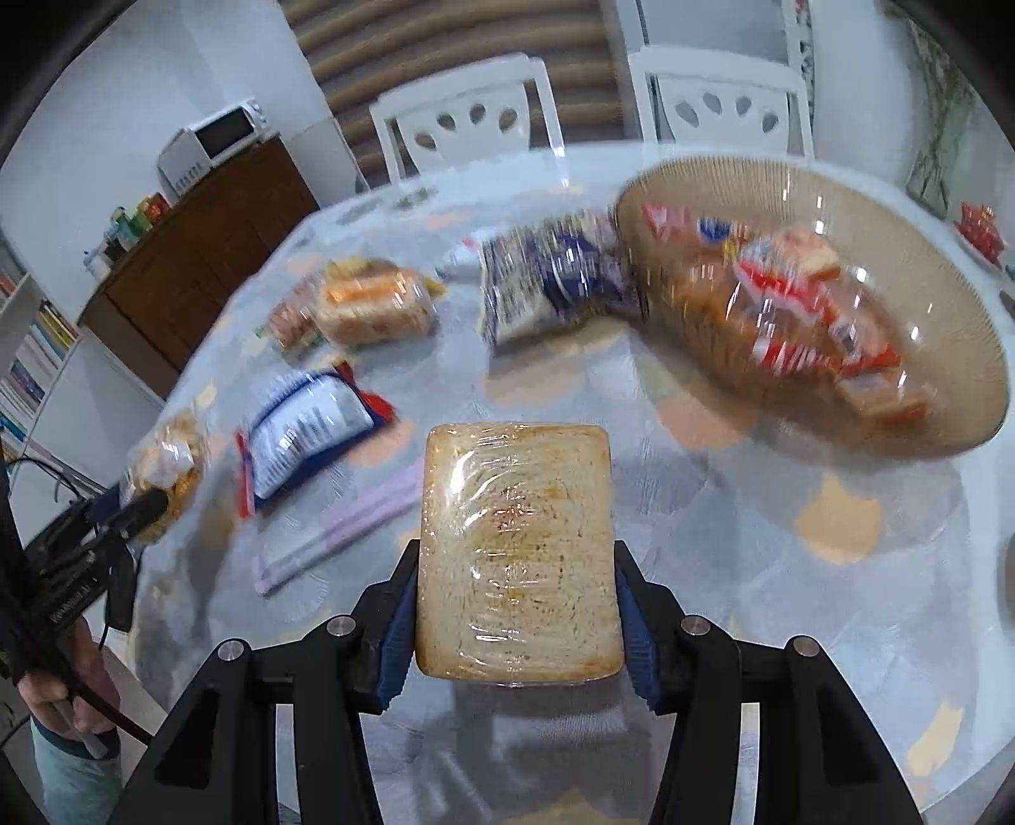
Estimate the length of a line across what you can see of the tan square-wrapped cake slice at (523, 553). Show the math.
True size ~ 5.1 cm
Edges: (420, 553), (612, 553)
Apparent size = 612 - 420 = 192 px
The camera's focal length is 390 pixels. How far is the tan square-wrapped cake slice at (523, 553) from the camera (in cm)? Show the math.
Distance from the camera = focal length * true size / apparent size = 390 * 5.1 / 192 = 10.4 cm
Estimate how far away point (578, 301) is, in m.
0.205
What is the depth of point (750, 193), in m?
0.209
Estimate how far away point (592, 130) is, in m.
1.222
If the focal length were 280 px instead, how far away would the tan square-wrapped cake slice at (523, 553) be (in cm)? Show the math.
Distance from the camera = focal length * true size / apparent size = 280 * 5.1 / 192 = 7.4 cm
